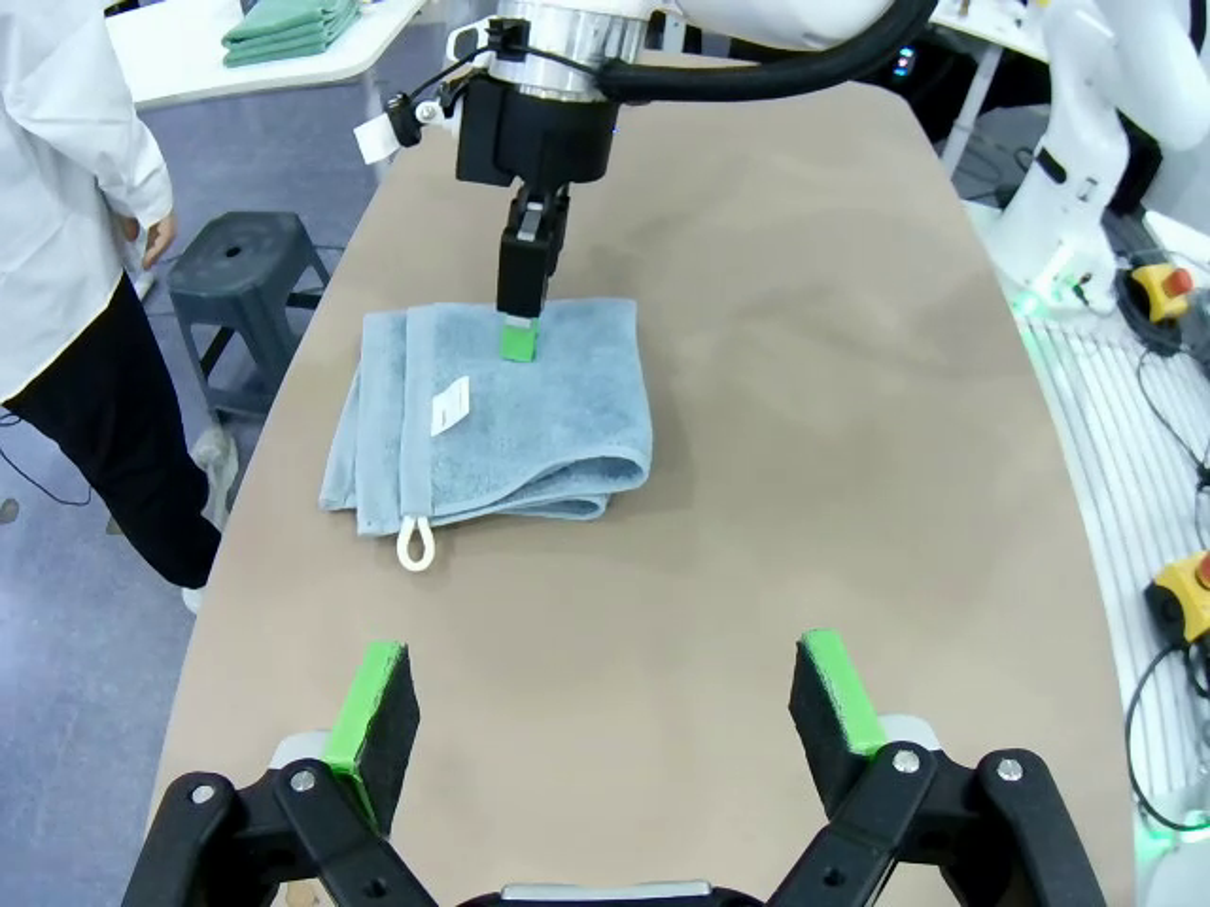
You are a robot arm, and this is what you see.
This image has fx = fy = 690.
The breadth of the towel at pixel (x=553, y=439) is about 0.206 m.
Of the towel at pixel (x=553, y=439) and the grey stool at pixel (x=233, y=282), the one nearer the lens is the towel.
